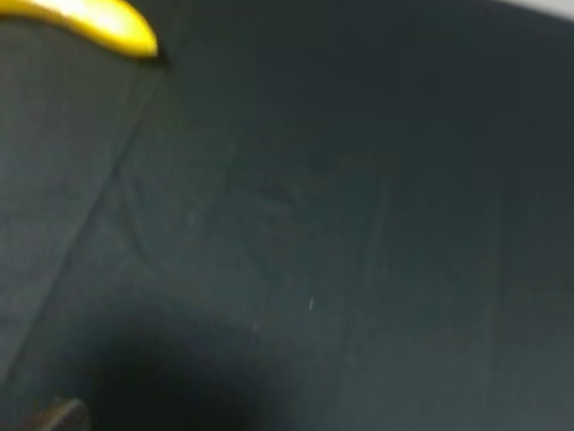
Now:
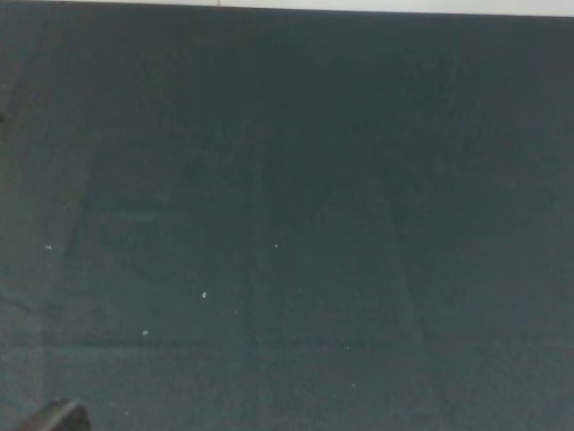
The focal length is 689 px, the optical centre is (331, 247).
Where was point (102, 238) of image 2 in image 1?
[234, 219]
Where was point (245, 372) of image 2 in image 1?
[323, 389]
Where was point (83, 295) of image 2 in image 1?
[208, 274]
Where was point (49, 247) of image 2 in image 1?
[189, 216]
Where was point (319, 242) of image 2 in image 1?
[421, 276]
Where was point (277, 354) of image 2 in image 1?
[354, 379]
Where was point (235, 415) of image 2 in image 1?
[306, 426]
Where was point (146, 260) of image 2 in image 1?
[267, 252]
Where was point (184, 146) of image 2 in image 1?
[326, 134]
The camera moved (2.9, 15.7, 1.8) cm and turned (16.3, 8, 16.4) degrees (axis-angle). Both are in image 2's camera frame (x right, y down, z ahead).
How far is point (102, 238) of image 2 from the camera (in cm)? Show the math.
In image 1: (234, 219)
Lens distortion: small
Corrected for the turn = (234, 219) rotated by (-16.3, -8, -16.4) degrees = (154, 464)
Parallax in y = 464 − 238 = 226 px
Pixels from centre = 464 − 247 = 217 px
Depth = (focal length × move down − pixels from centre × move ahead) ÷ parallax = (689 × 15.7 − 217 × 1.8) ÷ 226 = (10817.3 − 390.6) ÷ 226 = 10426.7 ÷ 226 = 46.1 cm
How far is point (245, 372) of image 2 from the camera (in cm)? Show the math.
In image 1: (323, 389)
Lens distortion: small
Corrected for the turn = (323, 389) rotated by (-16.3, -8, -16.4) degrees = (296, 623)
Parallax in y = 623 − 372 = 251 px
Pixels from centre = 623 − 247 = 376 px
Depth = (focal length × move down − pixels from centre × move ahead) ÷ parallax = (689 × 15.7 − 376 × 1.8) ÷ 251 = (10817.3 − 676.8) ÷ 251 = 10140.5 ÷ 251 = 40.4 cm
